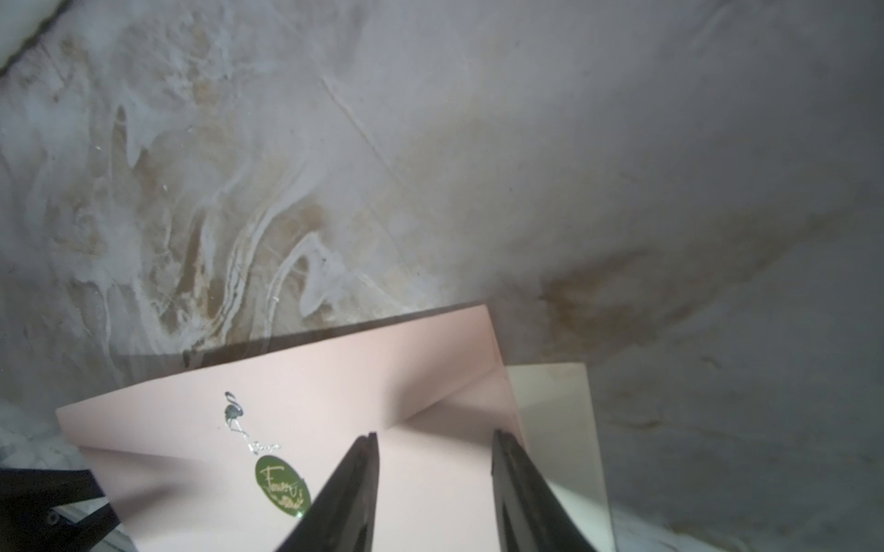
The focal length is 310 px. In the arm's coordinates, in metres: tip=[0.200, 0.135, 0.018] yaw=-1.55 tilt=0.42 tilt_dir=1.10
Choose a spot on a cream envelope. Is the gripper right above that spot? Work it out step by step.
Cream envelope: pixel (412, 382)
Where the gripper would land: (444, 434)
Offset right in the image: about -0.012 m
Offset up in the image: about 0.016 m
Image right, in the arm's axes = (cos(yaw), sin(yaw)) = (cos(-1.55), sin(-1.55)) = (0.021, -1.000)
Image up, in the arm's axes = (-sin(yaw), cos(yaw)) = (1.000, 0.021)
Move = offset right * image right + offset up * image up = -0.012 * (0.021, -1.000) + 0.016 * (1.000, 0.021) = (0.016, 0.012) m
Goal = tip + move = (0.200, 0.135) + (0.016, 0.012) = (0.216, 0.147) m
Length of the move = sqrt(0.016^2 + 0.012^2) = 0.02000 m
Lined up (within 0.02 m)? 0.02000 >= 0.02, so no
